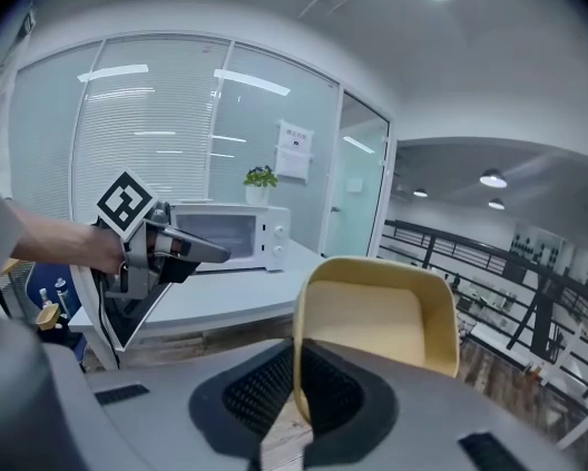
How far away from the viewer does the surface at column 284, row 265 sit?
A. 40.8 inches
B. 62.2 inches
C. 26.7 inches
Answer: C.
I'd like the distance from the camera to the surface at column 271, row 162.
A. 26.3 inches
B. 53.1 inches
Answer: B.
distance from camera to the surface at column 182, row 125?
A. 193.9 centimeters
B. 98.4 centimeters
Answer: B.
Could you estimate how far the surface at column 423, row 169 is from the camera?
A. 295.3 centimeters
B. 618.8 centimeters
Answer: A.
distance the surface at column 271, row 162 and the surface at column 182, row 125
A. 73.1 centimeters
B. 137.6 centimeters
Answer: A.
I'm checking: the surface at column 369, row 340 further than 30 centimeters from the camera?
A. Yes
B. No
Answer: B.
